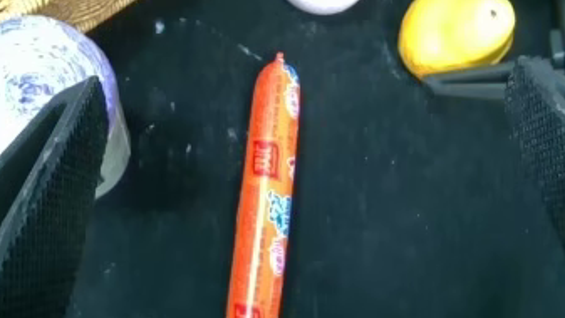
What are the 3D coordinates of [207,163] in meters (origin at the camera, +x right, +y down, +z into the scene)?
(-0.046, 0.002, 0.327)

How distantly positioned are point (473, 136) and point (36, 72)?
11.26 inches

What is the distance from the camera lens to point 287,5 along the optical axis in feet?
1.180

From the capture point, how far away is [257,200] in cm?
30.4

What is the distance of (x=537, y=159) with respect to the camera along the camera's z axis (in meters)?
0.123

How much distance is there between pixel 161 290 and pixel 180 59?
13.8cm

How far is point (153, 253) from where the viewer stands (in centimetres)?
31.0

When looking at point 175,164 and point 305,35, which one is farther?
point 305,35

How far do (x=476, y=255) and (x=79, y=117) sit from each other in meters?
0.308

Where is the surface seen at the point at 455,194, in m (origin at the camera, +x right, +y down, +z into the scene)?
(0.113, 0.023, 0.364)

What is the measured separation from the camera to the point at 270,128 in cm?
31.3

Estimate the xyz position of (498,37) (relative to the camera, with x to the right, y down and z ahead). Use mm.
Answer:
(125, -70, 311)

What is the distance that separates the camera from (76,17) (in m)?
0.299

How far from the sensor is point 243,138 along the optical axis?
1.101 ft

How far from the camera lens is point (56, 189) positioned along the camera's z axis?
0.317 ft

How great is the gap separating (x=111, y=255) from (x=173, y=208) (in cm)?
4.2

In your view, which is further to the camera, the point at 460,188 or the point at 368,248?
the point at 460,188

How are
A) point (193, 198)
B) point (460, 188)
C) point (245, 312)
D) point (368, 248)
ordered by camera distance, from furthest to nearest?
point (460, 188)
point (368, 248)
point (193, 198)
point (245, 312)

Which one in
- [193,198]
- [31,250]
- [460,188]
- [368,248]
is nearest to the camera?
[31,250]

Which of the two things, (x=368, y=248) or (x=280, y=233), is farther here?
(x=368, y=248)

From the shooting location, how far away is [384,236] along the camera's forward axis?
1.136ft

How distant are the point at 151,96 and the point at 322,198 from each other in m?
0.123

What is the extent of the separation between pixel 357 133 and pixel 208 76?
0.339 ft
